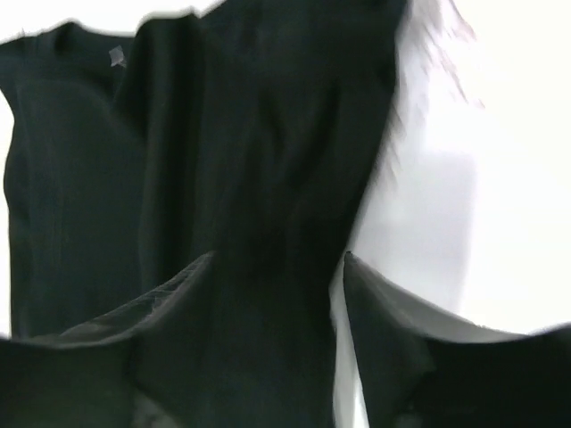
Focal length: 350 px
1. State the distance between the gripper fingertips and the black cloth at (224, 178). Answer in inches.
2.0 in
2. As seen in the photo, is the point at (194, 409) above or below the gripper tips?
below
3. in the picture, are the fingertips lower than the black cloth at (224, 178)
yes
